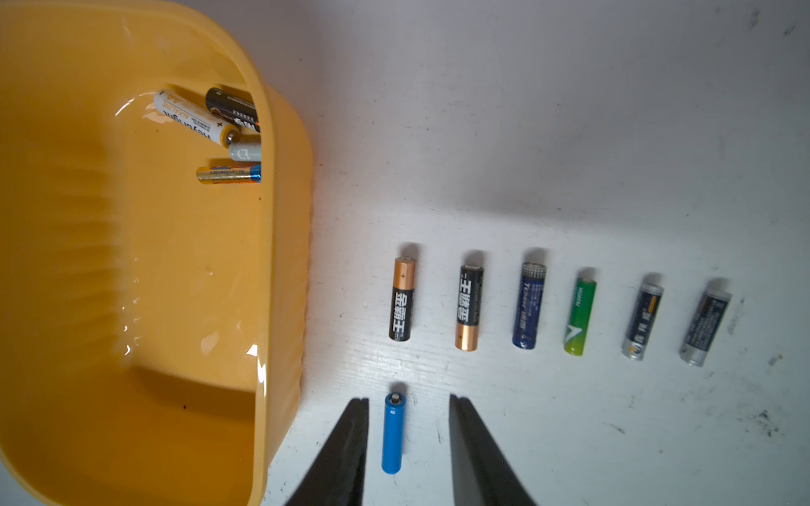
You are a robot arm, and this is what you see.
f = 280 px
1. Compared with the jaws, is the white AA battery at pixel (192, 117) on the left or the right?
left
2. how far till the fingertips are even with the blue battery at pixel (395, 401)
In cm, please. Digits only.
6.4
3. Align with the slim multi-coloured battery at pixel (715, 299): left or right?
right
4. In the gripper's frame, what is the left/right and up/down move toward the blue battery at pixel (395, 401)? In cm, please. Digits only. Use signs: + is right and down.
-0.7, 7.8
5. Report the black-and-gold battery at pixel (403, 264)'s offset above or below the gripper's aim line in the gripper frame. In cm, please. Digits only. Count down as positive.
-0.6
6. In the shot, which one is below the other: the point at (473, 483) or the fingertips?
the point at (473, 483)
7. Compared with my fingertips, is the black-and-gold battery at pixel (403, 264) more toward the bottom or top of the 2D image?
top
